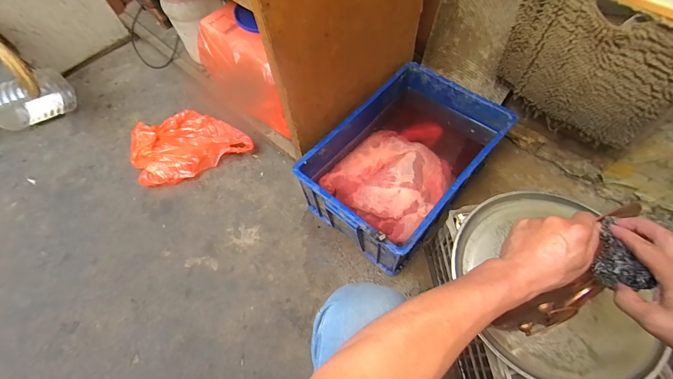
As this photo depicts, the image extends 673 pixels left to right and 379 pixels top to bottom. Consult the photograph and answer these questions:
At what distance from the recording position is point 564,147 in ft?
3.139

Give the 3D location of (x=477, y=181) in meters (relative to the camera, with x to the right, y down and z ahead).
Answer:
(0.448, -0.027, 1.009)

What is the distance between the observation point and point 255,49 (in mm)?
713

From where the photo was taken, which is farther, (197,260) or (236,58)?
(197,260)

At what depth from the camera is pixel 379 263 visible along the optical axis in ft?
2.871

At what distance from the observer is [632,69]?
61.0 centimetres

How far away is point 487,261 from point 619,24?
53.7cm

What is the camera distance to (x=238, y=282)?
2.938ft

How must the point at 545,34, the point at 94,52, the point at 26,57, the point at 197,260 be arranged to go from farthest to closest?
the point at 94,52 → the point at 26,57 → the point at 197,260 → the point at 545,34

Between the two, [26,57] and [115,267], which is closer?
[115,267]

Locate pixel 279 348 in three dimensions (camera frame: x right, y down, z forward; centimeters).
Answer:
(-14.9, 41.0, 81.6)

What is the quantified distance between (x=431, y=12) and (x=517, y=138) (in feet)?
1.570

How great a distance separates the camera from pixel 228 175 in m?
1.082

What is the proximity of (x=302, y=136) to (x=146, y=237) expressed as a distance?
60.2 centimetres

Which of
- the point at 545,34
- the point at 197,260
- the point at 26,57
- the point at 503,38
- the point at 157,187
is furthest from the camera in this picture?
the point at 26,57

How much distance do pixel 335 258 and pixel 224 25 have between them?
26.79 inches

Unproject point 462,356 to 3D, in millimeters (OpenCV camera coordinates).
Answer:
(289, 382, 724)

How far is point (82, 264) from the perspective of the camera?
950 millimetres

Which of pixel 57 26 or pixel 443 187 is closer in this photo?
pixel 443 187

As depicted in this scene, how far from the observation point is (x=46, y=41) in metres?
1.245

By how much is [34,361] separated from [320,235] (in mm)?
813

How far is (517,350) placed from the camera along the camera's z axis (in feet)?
1.911

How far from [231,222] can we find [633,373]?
3.187 ft
